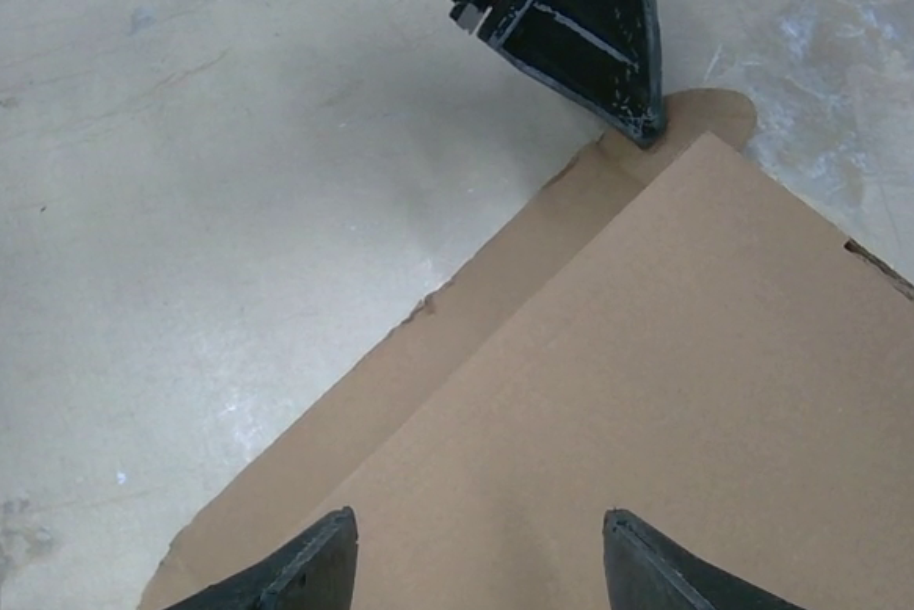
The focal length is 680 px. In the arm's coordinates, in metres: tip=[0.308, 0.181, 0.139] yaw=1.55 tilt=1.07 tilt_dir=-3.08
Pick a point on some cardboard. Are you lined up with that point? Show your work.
Cardboard: at (253, 516)
Where the gripper would land if lowered straight down: (515, 522)
Offset right in the image ≈ -0.121 m
Offset up in the image ≈ 0.007 m
Image right, in the arm's axes = (cos(yaw), sin(yaw)) = (cos(1.55), sin(1.55)) = (0.021, 1.000)
Image up, in the arm's axes = (-sin(yaw), cos(yaw)) = (-1.000, 0.021)
Move = offset right × image right + offset up × image up = -0.121 × (0.021, 1.000) + 0.007 × (-1.000, 0.021) = (-0.010, -0.121) m
Goal = tip + move = (0.308, 0.181) + (-0.010, -0.121) = (0.298, 0.060) m
Length of the move = √((-0.010)² + (-0.121)²) = 0.121 m
Lined up (within 0.02 m)? 0.121 ≥ 0.02, so no
